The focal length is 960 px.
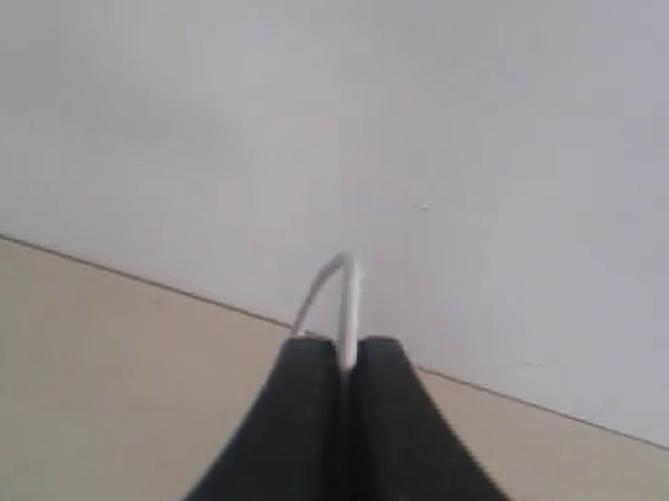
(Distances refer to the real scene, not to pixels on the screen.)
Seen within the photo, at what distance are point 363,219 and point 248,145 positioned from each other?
84 millimetres

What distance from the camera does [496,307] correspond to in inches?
24.23

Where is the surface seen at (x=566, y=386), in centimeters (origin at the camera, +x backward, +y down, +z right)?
(-65.8, 9.0, 15.5)

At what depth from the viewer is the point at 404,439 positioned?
0.306ft

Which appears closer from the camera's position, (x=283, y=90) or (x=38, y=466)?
(x=283, y=90)

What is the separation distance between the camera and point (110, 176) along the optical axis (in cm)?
64.2

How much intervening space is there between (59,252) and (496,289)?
33.9 cm

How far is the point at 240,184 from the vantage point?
23.80 inches

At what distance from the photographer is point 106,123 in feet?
1.97

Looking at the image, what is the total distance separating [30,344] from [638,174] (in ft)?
1.43

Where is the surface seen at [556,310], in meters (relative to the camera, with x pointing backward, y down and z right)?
(-0.599, 0.037, 0.137)

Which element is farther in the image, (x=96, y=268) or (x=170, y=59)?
(x=96, y=268)

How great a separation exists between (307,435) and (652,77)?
39.2 centimetres

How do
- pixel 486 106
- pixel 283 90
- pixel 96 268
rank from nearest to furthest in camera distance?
pixel 486 106
pixel 283 90
pixel 96 268

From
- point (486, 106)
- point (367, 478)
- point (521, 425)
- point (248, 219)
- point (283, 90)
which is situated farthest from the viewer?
point (521, 425)

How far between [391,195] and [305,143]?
2.36 inches

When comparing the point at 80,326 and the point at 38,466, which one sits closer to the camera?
the point at 38,466

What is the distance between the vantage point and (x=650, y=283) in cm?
55.3

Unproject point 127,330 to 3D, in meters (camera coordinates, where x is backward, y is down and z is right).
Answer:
(-0.706, 0.057, -0.149)

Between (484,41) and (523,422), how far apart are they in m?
0.32

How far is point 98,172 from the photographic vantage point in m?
0.64

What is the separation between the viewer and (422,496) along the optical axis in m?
0.08

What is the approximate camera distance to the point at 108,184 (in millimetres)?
650
